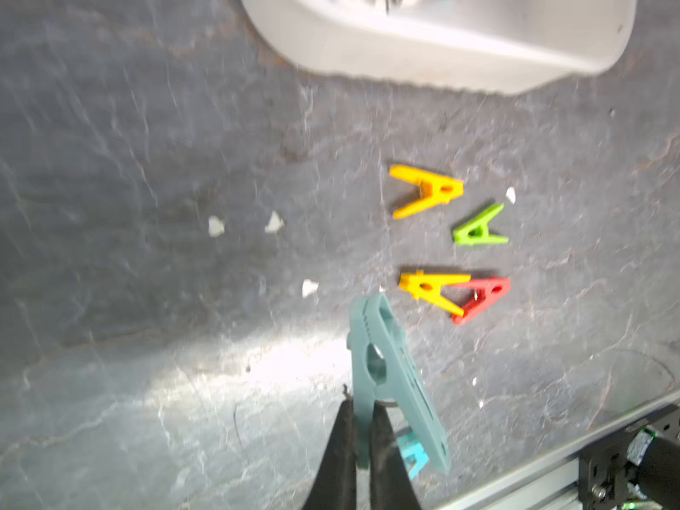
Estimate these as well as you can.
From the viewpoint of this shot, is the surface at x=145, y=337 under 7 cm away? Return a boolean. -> False
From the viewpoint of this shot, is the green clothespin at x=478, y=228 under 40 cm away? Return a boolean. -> True
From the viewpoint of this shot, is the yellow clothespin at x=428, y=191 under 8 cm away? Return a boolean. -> False
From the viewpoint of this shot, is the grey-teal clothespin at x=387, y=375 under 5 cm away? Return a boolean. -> False
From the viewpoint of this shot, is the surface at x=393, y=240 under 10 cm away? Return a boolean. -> False
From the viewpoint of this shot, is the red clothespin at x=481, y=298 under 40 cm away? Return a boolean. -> True
